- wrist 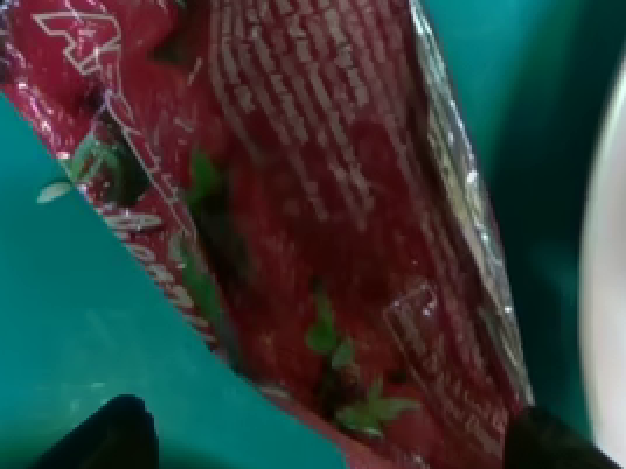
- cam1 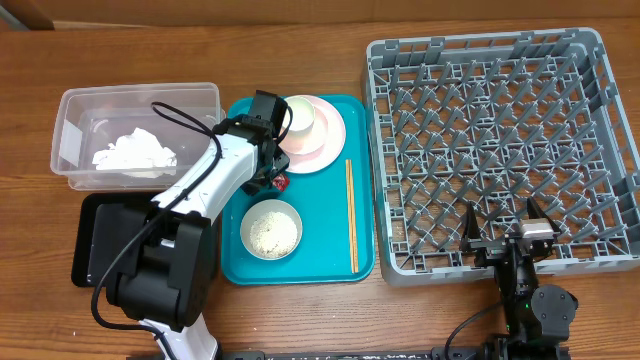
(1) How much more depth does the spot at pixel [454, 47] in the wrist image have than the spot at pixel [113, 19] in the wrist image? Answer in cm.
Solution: about 2.8 cm
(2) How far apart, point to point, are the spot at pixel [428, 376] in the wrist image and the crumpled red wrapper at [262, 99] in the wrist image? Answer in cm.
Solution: about 4.3 cm
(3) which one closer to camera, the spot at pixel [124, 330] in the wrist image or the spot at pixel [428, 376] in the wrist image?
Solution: the spot at pixel [428, 376] in the wrist image
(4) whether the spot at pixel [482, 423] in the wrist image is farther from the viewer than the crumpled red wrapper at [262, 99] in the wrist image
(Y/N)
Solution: Y
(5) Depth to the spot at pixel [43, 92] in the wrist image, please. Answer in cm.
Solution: about 9.3 cm
